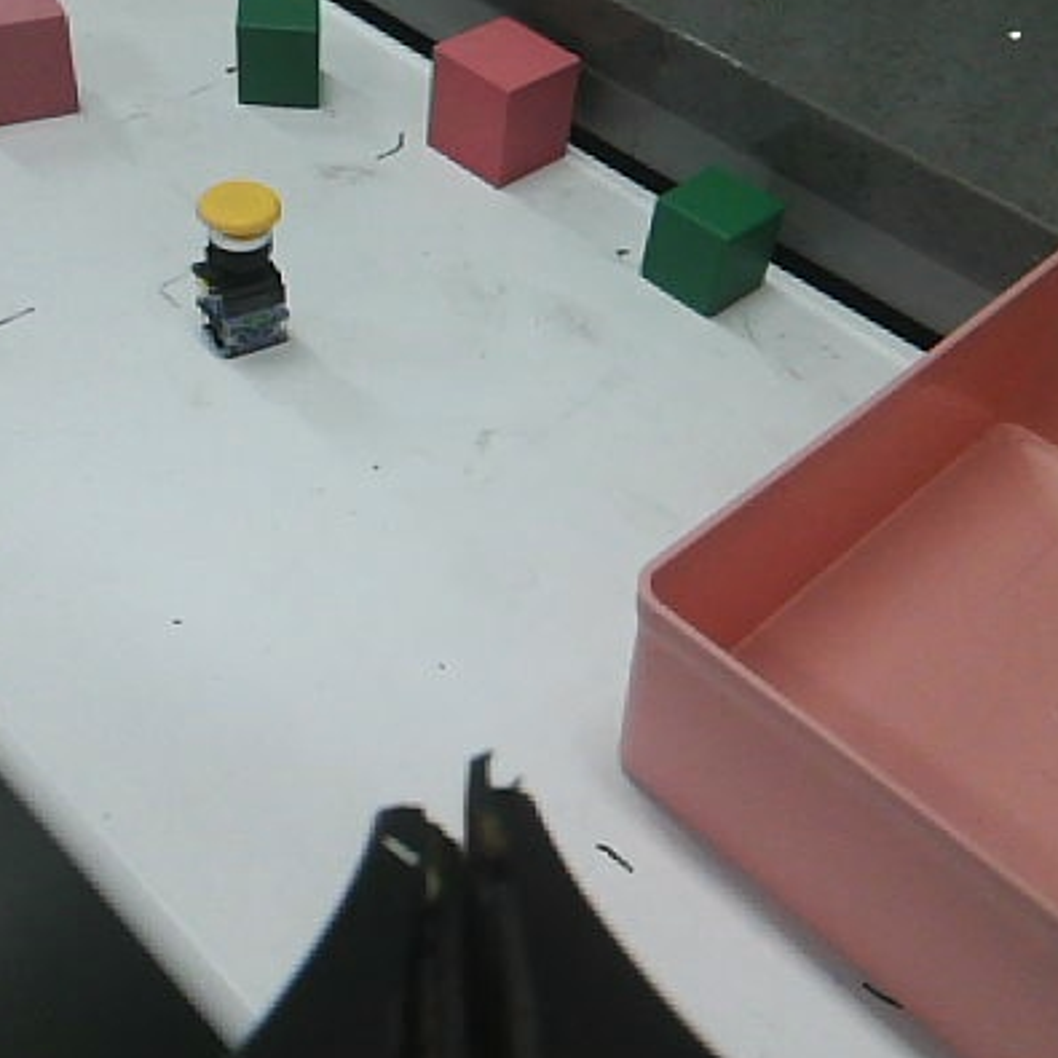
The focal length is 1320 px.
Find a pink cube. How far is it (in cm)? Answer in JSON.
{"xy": [4, 22], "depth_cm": 71.0}
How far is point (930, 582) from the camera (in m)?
0.567
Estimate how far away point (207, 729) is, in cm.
49.6
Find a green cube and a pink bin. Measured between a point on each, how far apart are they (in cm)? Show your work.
Green cube: pixel (713, 226), depth ≈ 65.6 cm
Pink bin: pixel (968, 678), depth ≈ 53.5 cm
Difference in the image plane ≈ 22.5 cm
Depth difference = 65.6 − 53.5 = 12.1 cm
Total distance = √(difference in the image plane² + depth difference²) = √(22.5² + 12.1²) = 25.5 cm
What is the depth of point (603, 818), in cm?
48.7
